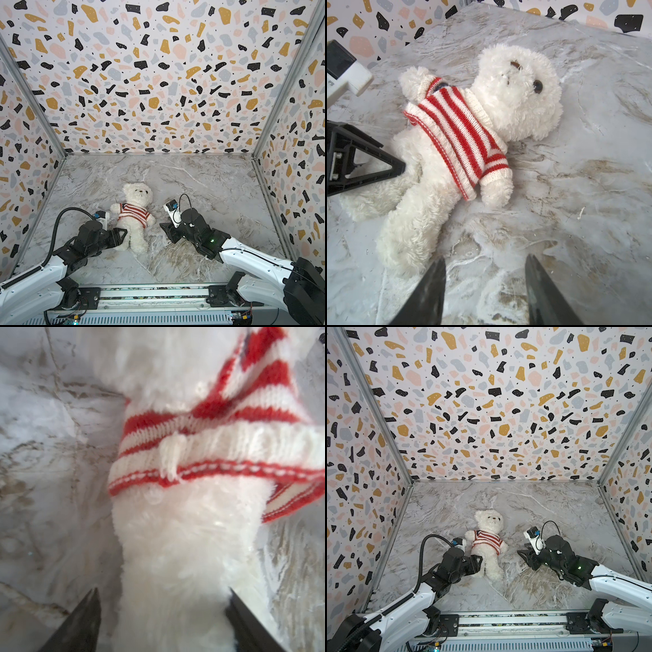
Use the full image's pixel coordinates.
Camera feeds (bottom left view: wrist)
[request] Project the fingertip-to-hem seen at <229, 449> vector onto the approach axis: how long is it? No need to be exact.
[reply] 1 cm
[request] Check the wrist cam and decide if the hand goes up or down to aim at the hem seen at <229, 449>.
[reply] Up
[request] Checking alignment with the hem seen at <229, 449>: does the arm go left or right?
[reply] Right
